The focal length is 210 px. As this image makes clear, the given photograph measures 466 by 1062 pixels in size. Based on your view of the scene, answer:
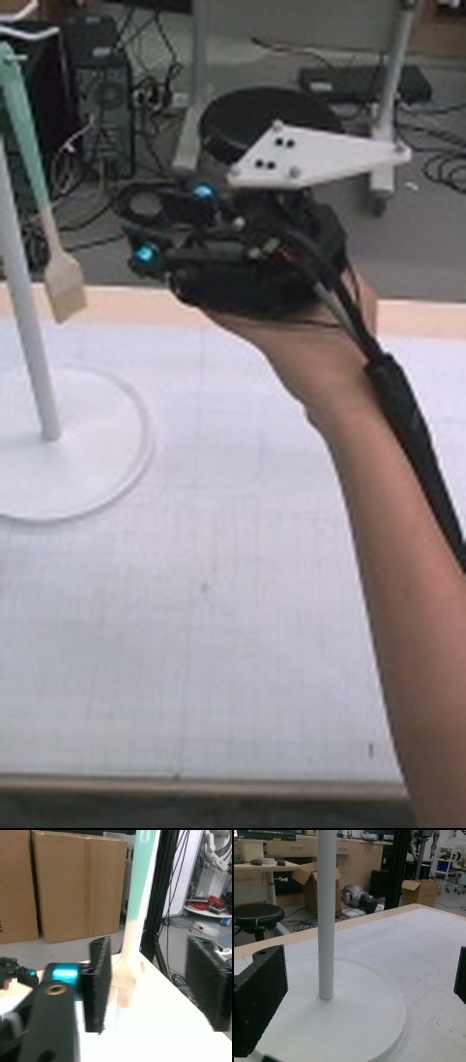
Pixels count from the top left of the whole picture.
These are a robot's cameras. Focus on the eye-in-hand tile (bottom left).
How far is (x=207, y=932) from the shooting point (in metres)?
2.45

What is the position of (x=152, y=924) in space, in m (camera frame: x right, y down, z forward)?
(0.254, -0.151, 1.449)

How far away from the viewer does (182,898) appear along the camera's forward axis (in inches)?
96.03

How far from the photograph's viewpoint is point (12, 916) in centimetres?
173.6

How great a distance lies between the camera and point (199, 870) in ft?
8.92

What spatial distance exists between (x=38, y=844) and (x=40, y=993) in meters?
1.67

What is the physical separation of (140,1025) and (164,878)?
104.7 centimetres

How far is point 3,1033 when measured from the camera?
58 millimetres

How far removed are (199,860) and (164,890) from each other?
64.02 inches

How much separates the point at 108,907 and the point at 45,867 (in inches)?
25.98

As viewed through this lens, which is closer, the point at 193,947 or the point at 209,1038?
the point at 193,947

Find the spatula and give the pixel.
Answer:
(135, 917)

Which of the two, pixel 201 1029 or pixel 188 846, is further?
pixel 188 846

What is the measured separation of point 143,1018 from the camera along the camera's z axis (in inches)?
18.71

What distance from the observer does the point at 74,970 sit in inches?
3.13

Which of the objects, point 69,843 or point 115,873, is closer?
point 69,843

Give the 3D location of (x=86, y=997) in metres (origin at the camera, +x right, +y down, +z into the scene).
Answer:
(-0.010, 0.019, 0.076)

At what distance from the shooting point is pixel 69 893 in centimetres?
175.4
